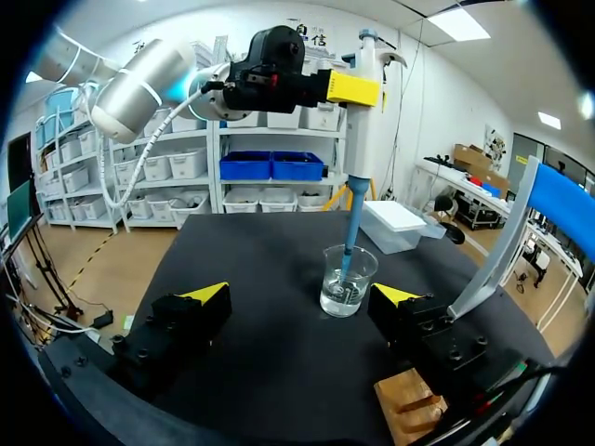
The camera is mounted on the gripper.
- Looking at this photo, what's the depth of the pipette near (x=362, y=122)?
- 14.6cm
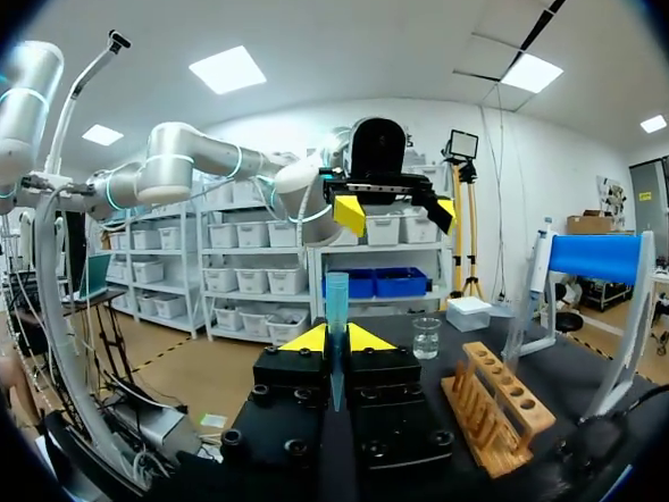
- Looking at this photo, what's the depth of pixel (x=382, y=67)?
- 176.6cm
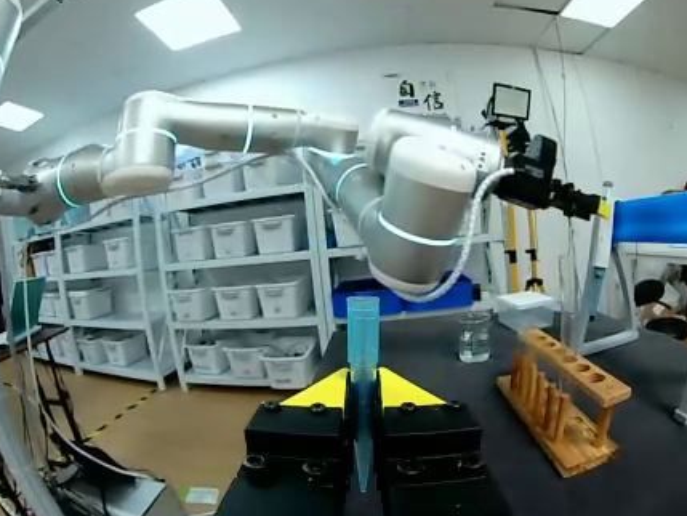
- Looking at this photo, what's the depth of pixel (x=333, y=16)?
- 201.9cm
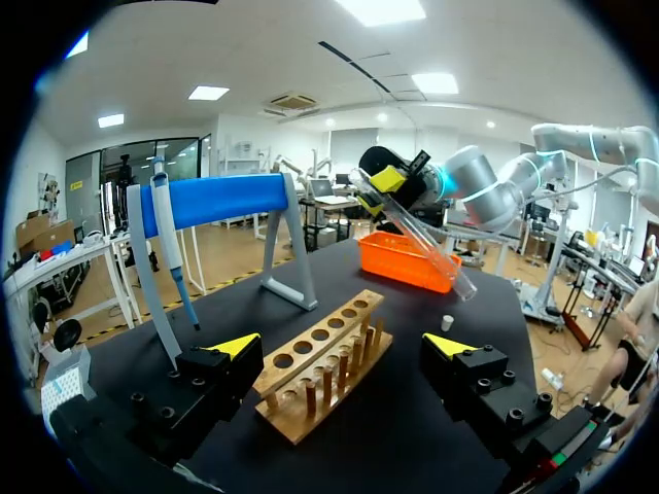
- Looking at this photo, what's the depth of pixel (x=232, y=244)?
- 316.2cm
